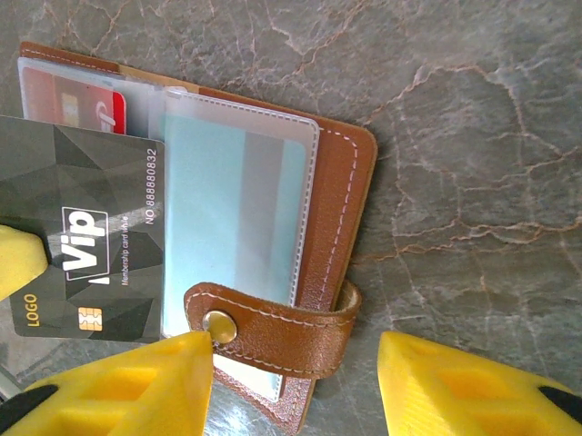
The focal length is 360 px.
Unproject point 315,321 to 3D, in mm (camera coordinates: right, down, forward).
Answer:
(5, 25, 83)

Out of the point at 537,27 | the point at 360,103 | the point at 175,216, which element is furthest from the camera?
the point at 175,216

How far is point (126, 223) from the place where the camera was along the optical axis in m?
0.123

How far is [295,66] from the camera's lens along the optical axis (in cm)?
9.3

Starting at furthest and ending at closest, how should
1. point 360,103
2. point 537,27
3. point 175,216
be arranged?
point 175,216 → point 360,103 → point 537,27

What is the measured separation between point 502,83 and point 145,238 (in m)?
0.115

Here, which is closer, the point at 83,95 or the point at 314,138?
the point at 314,138

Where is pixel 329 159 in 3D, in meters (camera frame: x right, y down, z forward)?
(0.008, -0.013, 0.083)

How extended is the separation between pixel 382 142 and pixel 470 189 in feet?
0.075

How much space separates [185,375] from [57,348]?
0.212 metres

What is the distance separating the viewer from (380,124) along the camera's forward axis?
0.281 feet

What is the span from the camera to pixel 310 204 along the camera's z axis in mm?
89

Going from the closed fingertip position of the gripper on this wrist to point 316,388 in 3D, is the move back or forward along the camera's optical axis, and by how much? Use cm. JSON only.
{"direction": "forward", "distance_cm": 2.4}

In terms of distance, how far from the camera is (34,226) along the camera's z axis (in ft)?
0.400

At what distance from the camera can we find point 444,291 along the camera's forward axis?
0.286 ft

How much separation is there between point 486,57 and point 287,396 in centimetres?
10.9

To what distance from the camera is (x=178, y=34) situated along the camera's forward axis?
0.112 meters

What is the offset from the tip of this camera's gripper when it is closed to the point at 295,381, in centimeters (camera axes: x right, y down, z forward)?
(0.0, 1.7, 1.7)

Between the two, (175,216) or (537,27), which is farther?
(175,216)

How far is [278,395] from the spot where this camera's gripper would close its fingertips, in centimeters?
3.4

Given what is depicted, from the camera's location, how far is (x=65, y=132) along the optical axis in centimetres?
11.0

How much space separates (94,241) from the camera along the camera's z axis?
12.5 centimetres

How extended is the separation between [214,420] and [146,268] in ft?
0.251

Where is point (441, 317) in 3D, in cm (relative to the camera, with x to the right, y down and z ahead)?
(3.7, 2.6, 8.9)

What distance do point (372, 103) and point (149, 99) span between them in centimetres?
6.9

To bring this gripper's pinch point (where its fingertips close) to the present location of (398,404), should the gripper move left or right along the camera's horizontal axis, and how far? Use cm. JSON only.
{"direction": "right", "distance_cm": 2.2}

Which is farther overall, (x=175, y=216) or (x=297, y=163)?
(x=175, y=216)
